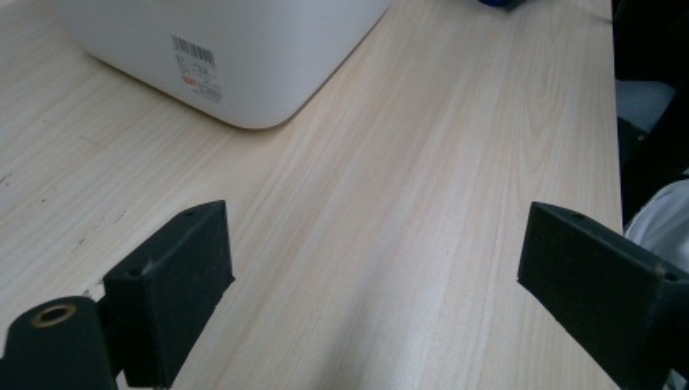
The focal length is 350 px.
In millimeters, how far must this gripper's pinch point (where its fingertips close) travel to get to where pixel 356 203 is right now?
104

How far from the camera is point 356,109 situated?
0.857ft

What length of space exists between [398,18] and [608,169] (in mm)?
224

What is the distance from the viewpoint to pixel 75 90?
0.228m

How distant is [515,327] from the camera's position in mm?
190

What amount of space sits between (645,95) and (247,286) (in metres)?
1.614

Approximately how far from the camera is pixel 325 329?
0.572 ft

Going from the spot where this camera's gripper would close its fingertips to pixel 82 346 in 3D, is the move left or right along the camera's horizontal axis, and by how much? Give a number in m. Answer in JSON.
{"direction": "left", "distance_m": 0.048}

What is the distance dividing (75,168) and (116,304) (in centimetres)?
18.1

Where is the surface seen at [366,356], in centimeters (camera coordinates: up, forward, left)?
(-7.8, 17.1, -1.1)

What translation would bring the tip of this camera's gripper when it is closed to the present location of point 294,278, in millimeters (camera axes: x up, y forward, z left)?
(-36, 72, 36)

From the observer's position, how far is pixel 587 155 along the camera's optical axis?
0.903 ft

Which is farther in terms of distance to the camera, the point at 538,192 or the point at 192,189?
the point at 538,192

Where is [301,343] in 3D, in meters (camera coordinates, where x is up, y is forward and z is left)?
(-0.071, 0.169, 0.021)

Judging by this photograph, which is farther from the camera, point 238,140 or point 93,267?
point 238,140

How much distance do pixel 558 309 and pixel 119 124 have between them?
0.806 feet

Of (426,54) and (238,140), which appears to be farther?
(426,54)

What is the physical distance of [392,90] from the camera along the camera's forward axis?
11.02 inches

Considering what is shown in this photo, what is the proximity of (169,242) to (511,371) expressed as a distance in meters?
0.179

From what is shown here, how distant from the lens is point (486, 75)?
1.023ft

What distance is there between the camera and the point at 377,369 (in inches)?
6.63

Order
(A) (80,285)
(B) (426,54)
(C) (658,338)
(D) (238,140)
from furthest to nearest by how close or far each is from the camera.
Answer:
(B) (426,54), (D) (238,140), (A) (80,285), (C) (658,338)

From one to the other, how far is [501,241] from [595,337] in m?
0.150

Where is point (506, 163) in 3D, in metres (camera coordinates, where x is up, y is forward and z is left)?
(0.023, 0.257, -0.118)

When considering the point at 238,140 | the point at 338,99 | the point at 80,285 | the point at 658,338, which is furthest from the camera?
the point at 338,99

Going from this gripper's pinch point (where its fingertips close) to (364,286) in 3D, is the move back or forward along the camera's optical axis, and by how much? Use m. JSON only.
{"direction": "forward", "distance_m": 0.076}

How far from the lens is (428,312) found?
7.37 inches
